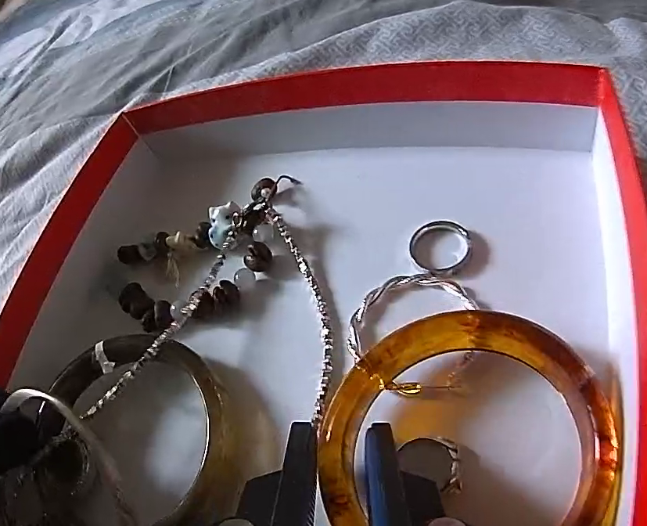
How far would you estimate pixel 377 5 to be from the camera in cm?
28.4

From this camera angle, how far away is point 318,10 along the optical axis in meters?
0.303

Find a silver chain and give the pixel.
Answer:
(318,297)

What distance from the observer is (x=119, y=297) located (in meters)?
0.181

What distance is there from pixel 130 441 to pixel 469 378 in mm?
109

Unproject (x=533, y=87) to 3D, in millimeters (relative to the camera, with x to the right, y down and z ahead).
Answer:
(71, -62, 147)

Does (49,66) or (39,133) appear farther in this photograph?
(49,66)

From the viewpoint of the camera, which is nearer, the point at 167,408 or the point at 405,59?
the point at 167,408

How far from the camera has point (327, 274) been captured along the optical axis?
16.0 centimetres

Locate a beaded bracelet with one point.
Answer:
(189, 281)

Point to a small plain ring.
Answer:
(443,246)

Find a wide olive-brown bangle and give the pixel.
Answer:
(213, 403)

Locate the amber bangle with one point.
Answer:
(487, 430)

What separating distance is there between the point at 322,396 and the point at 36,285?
121 millimetres

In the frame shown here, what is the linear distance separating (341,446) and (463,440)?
33 mm

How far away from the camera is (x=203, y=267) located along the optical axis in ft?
0.580

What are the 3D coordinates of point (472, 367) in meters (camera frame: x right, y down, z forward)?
(0.041, 0.028, 0.127)

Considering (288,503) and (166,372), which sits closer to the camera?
(288,503)

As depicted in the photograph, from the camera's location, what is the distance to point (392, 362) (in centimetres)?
12.3

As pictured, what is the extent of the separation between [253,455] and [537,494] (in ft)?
0.260

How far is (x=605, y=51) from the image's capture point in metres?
0.194

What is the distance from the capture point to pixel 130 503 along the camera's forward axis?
0.425 feet

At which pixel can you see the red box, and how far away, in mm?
(639,265), 100 mm
